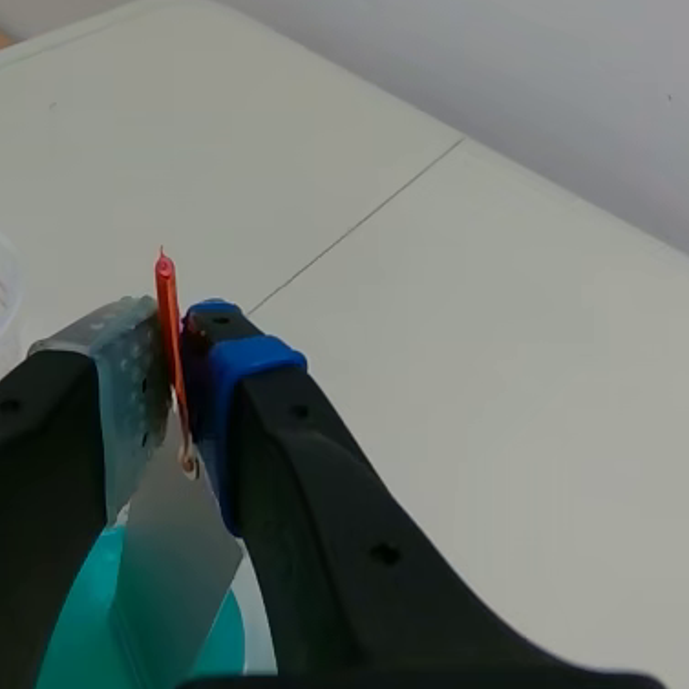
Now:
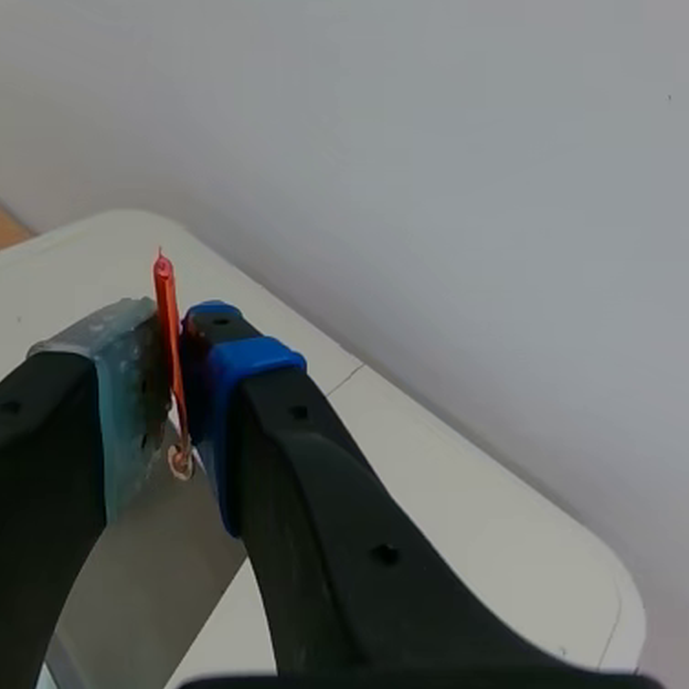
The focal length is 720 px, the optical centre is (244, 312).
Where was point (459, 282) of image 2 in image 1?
[576, 26]
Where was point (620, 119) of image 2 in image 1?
out of view
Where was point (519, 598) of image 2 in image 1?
[683, 379]
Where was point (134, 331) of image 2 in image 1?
on the gripper
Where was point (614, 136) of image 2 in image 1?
out of view
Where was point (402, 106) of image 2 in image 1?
out of view
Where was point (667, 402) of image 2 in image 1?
out of view
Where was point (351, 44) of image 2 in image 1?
out of view
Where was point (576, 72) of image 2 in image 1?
out of view
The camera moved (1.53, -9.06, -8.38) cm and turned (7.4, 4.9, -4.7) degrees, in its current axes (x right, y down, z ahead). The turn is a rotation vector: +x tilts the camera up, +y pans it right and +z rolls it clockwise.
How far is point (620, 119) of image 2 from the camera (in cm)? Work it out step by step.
Match in image 1: out of view, so can't triangulate
Estimated depth ≈ 49.5 cm
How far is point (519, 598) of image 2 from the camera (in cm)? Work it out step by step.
Match in image 1: (683, 379)
Lens distortion: too large to triangulate
Estimated depth ≈ 49.6 cm
